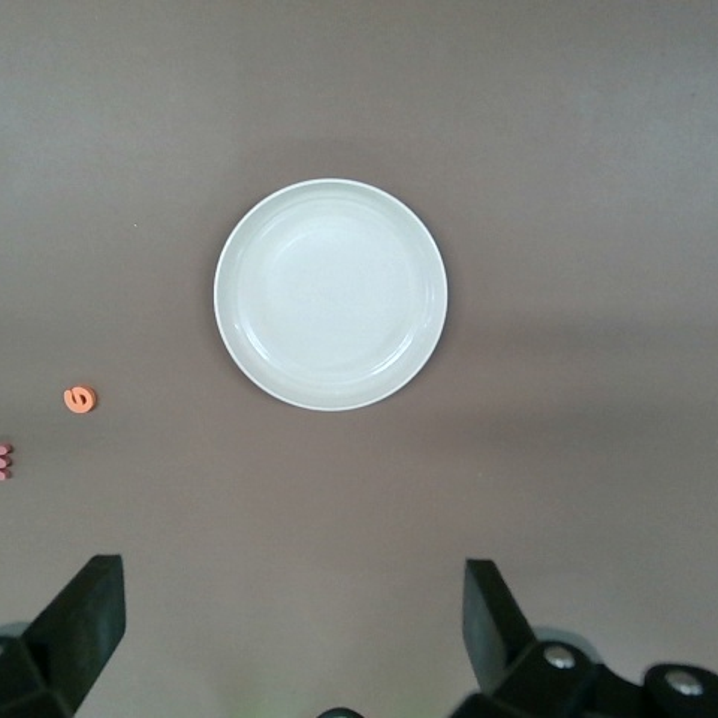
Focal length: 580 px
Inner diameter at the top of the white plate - 18.7 centimeters
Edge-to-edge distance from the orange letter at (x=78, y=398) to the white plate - 13.8 centimeters
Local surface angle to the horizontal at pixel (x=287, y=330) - 2°
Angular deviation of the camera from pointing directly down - 15°
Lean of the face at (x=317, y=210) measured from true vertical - 69°
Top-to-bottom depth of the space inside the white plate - 1.9 centimeters
